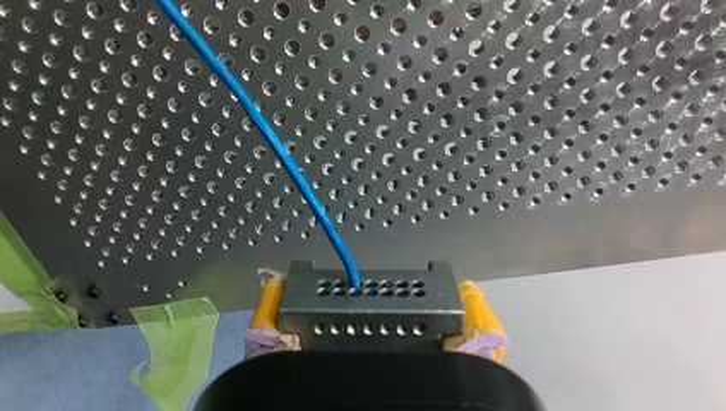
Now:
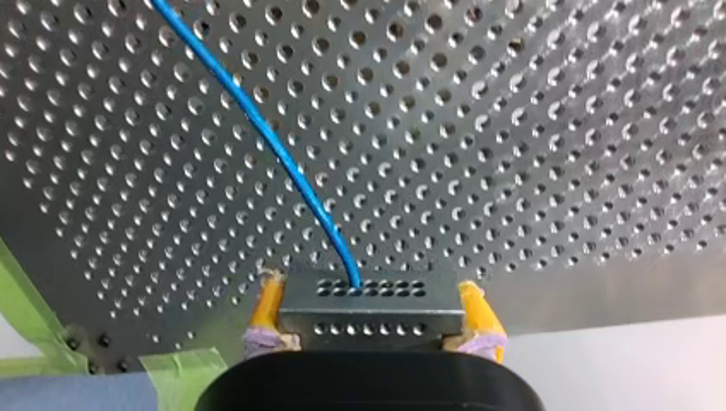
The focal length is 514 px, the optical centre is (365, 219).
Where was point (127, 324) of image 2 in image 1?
[116, 273]
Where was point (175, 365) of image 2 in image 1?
[166, 316]
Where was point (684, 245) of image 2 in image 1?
[678, 178]
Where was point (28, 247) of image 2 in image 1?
[10, 192]
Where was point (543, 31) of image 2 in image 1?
out of view
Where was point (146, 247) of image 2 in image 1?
[132, 189]
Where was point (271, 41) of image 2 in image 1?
out of view
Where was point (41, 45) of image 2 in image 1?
out of view
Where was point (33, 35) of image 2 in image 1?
out of view
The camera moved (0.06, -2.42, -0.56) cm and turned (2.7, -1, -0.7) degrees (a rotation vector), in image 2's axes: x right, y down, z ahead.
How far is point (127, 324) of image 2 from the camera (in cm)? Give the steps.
Match in image 1: (116, 273)
Lens distortion: small
Without the rotation = (116, 273) rotated by (-2.7, 1, 0.7) degrees = (125, 294)
Parallax in y = 294 - 324 = -30 px
Pixels from centre = 294 - 219 = 75 px
Depth = (focal length × move down - pixels from centre × move ahead) / parallax = (514 × (-2.42) - 75 × (-0.56)) / (-30) = (-1243.88 - (-42)) / (-30) = -1201.88 / (-30) = 40.1 cm
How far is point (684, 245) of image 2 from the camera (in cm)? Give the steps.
Match in image 1: (678, 178)
Lens distortion: small
Without the rotation = (678, 178) rotated by (-2.7, 1, 0.7) degrees = (690, 206)
Parallax in y = 206 - 245 = -39 px
Pixels from centre = 206 - 219 = -13 px
Depth = (focal length × move down - pixels from centre × move ahead) / parallax = (514 × (-2.42) - (-13) × (-0.56)) / (-39) = (-1243.88 - 7.28) / (-39) = -1251.16 / (-39) = 32.1 cm
